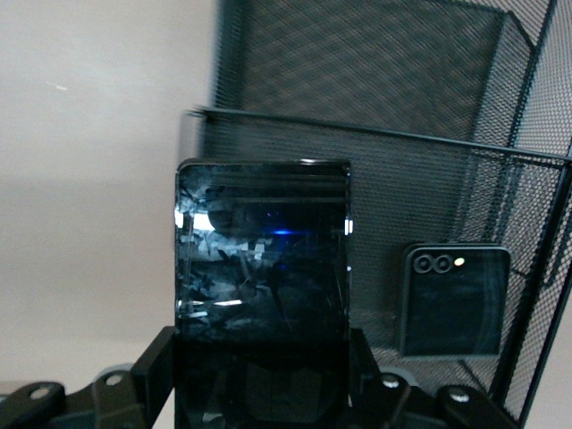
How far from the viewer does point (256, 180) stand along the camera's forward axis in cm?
13.9

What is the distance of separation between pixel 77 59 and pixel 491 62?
0.390m

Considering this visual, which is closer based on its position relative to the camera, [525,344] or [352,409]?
[352,409]

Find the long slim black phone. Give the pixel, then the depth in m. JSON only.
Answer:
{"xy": [262, 251], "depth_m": 0.139}

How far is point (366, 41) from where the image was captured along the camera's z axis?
0.321 metres

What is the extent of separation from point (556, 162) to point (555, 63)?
81 mm

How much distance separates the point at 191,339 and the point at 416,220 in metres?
0.283

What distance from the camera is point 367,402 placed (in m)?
0.098

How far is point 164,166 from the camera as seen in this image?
338 millimetres

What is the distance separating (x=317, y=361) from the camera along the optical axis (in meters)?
0.140

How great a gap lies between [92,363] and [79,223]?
160 mm

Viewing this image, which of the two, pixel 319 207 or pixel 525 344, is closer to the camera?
pixel 319 207

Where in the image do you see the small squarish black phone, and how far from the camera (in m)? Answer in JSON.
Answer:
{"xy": [457, 298], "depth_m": 0.229}

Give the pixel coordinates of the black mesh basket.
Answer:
(375, 79)

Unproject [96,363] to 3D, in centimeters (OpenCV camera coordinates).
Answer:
(-21.4, 16.4, 38.1)

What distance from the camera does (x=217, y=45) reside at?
31.1 centimetres

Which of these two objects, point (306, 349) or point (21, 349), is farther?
point (21, 349)

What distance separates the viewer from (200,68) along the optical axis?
320 millimetres

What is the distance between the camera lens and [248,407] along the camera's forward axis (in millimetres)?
139

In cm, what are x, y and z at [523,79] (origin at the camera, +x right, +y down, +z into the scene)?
(19.6, -11.4, 28.5)
